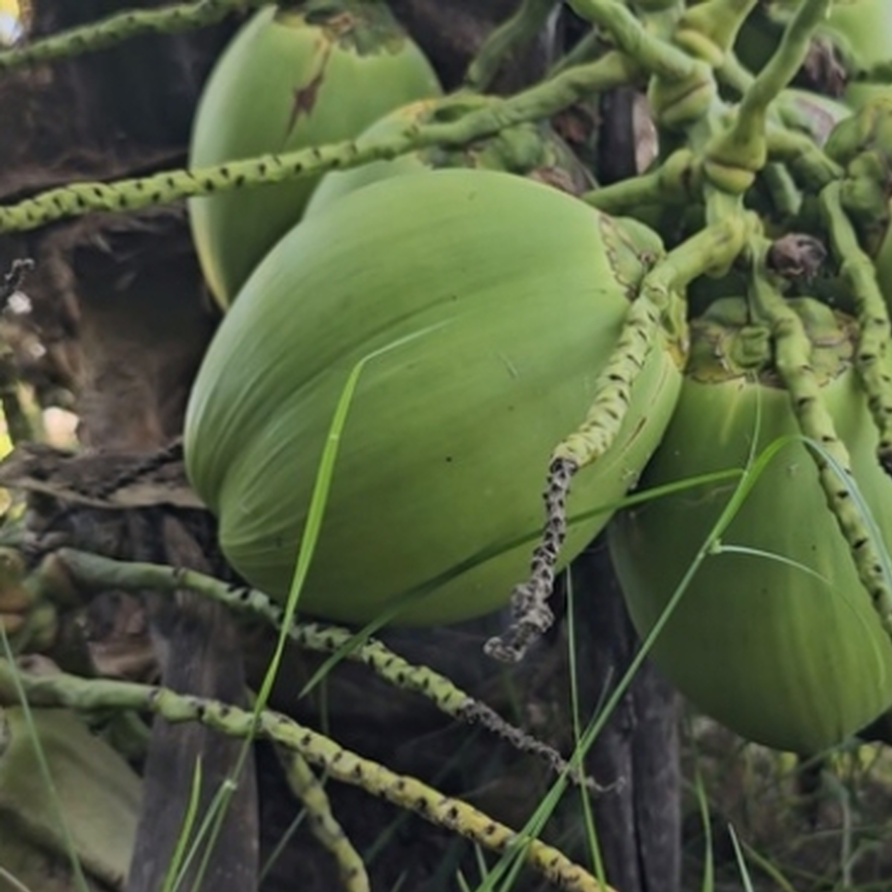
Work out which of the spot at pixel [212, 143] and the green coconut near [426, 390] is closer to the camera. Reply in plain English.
Of the spot at pixel [212, 143] and the green coconut near [426, 390], the lower depth value goes to the green coconut near [426, 390].
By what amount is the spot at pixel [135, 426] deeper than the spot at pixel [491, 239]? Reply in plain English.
The spot at pixel [135, 426] is more remote from the camera than the spot at pixel [491, 239] by 297 mm.
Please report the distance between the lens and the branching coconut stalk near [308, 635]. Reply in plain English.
The camera is separated from the branching coconut stalk near [308, 635] by 1065 mm.
